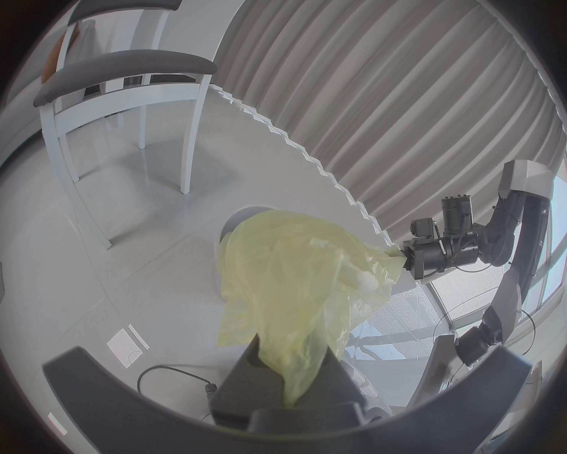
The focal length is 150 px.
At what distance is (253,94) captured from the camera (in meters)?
1.212

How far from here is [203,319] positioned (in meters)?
0.358

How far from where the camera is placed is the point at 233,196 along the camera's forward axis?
0.646m

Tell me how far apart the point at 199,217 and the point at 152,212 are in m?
0.175

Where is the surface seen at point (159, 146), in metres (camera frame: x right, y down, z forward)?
(-0.616, -0.403, 0.570)

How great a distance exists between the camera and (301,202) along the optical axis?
0.876 metres

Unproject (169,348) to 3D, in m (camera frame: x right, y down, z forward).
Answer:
(-0.293, 0.311, 0.270)

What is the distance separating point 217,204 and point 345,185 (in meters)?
1.105

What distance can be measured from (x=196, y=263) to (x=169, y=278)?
95 millimetres

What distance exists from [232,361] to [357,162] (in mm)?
1383

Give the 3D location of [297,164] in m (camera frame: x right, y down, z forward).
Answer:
(0.104, -0.488, 1.122)

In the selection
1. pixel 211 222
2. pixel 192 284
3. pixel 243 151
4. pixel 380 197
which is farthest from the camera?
pixel 380 197

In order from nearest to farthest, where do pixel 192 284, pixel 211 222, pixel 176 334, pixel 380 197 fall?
1. pixel 176 334
2. pixel 192 284
3. pixel 211 222
4. pixel 380 197

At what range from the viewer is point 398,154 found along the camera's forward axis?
89.6cm

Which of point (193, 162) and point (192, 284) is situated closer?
point (192, 284)

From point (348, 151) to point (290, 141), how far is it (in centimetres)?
53.1

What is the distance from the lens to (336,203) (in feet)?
3.591

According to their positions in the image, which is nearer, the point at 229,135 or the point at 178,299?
the point at 178,299

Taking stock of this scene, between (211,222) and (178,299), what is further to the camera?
(211,222)

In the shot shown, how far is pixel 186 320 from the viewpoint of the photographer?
33.3 cm

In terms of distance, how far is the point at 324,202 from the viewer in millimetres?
1008

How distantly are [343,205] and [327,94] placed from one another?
90.9cm

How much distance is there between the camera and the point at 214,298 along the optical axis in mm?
406
